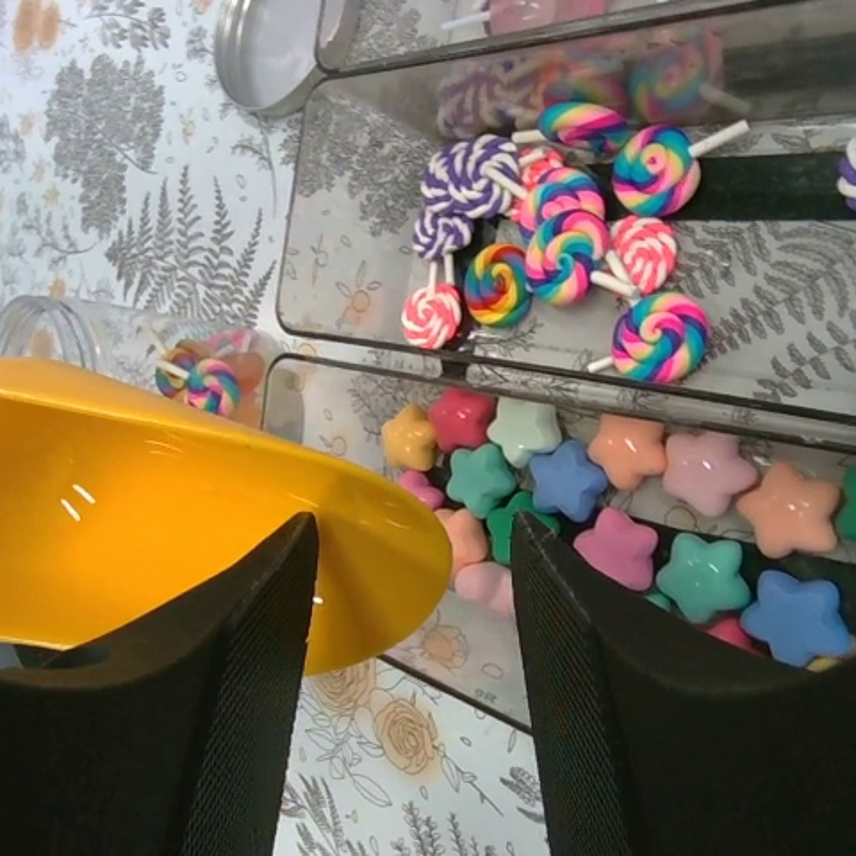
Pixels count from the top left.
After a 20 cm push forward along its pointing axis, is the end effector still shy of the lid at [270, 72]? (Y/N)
Y
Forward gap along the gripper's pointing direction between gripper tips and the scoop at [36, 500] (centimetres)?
0.6 cm
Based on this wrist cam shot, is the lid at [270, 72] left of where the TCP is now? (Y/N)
Y
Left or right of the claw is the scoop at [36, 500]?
left
